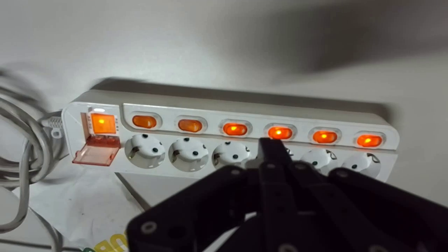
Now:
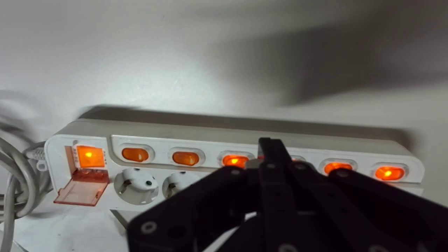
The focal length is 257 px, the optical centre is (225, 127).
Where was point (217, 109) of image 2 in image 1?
[218, 83]
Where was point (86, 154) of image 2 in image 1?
[99, 121]
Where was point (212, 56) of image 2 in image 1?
[215, 33]
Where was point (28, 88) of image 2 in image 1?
[43, 60]
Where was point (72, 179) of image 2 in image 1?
[87, 144]
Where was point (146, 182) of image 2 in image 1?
[153, 149]
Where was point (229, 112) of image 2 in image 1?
[229, 85]
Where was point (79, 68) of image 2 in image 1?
[91, 41]
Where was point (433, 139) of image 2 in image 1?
[410, 113]
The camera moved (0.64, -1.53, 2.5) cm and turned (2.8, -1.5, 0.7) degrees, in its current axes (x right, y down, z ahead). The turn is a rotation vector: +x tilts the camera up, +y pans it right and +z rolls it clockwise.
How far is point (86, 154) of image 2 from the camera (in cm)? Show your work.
Same point in image 1: (99, 121)
Lens distortion: small
Without the rotation = (99, 121) rotated by (-2.8, 1.5, -0.7) degrees = (107, 135)
Parallax in x = 107 - 86 = 21 px
Pixels from centre = 107 - 225 = -118 px
Depth = (focal length * move right - pixels from centre * move ahead) / parallax = (257 * 0.64 - (-118) * 2.5) / 21 = (164.48 - (-295)) / 21 = 459.48 / 21 = 21.9 cm
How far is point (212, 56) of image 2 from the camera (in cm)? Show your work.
Same point in image 1: (215, 33)
Lens distortion: small
Without the rotation = (215, 33) rotated by (-2.8, 1.5, -0.7) degrees = (221, 47)
Parallax in x = 221 - 212 = 9 px, too small to triangulate
Depth: about 21.2 cm
